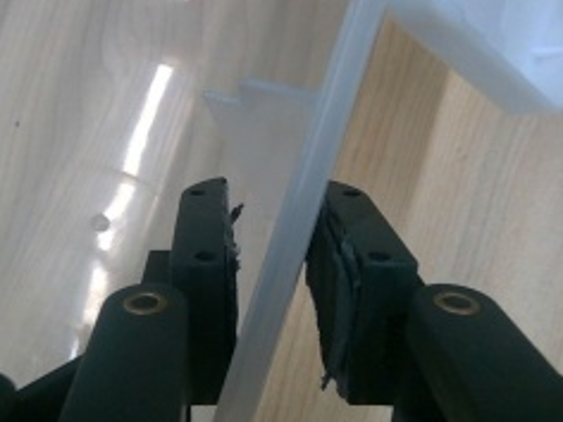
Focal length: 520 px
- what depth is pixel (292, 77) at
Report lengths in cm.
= 18.1
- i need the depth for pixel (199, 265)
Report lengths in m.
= 0.082
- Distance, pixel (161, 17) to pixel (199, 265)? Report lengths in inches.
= 5.4
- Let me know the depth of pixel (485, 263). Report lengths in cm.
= 16.4
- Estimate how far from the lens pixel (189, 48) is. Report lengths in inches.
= 7.3
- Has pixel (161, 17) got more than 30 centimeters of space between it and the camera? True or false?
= False.
